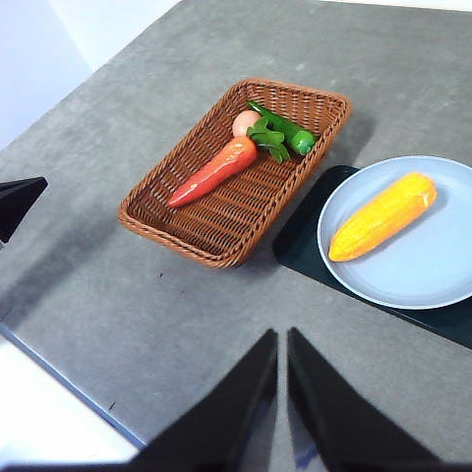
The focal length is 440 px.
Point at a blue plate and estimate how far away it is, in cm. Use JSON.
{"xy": [458, 251], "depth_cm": 45.8}
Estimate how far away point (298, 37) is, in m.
0.79
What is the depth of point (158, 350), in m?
0.48
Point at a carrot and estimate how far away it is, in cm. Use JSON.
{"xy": [212, 171], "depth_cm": 57.0}
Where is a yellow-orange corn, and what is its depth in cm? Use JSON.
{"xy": [383, 214], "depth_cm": 46.1}
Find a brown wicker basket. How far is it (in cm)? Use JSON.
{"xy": [205, 230], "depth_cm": 55.6}
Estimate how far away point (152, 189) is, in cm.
56.4
